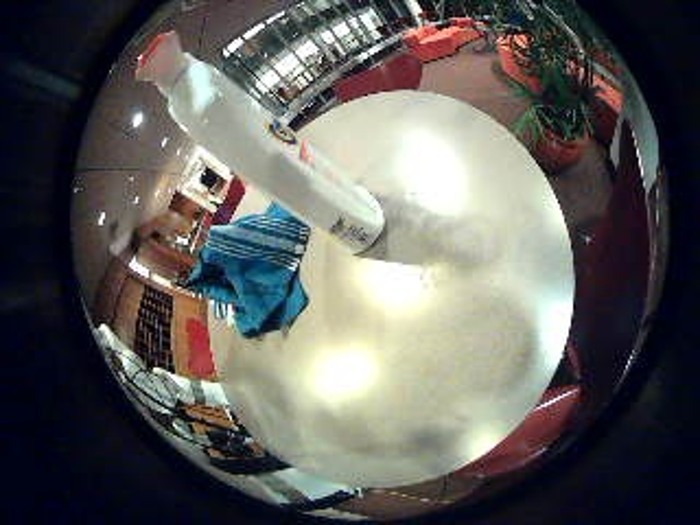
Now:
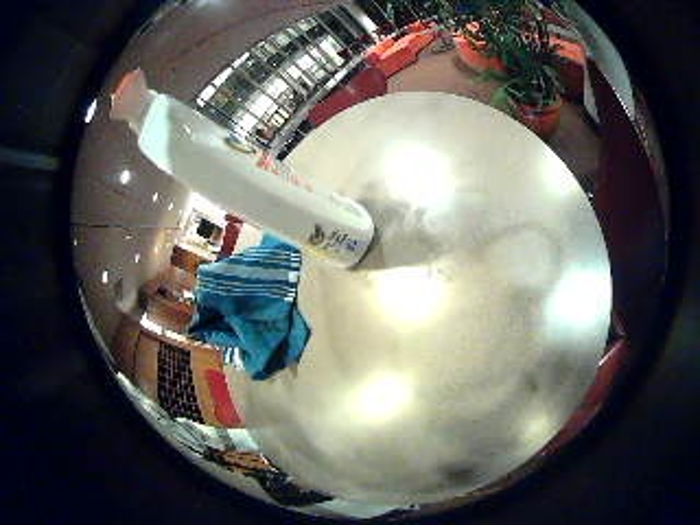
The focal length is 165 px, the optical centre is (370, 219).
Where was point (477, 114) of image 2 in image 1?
[503, 141]
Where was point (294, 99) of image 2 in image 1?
[322, 64]
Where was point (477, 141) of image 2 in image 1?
[496, 167]
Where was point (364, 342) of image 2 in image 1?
[354, 320]
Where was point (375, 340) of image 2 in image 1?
[364, 320]
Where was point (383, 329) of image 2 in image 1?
[374, 312]
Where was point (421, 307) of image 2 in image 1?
[409, 301]
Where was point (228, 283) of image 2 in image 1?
[237, 245]
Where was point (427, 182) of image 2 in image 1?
[441, 194]
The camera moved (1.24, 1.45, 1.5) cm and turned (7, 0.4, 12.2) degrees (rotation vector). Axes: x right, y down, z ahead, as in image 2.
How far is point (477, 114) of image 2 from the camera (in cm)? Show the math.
Match in image 1: (503, 141)
Lens distortion: too large to triangulate
Depth by eye ≈ 14.5 cm
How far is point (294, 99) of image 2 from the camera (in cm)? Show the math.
Match in image 1: (322, 64)
Lens distortion: too large to triangulate
Depth by eye ≈ 324.4 cm
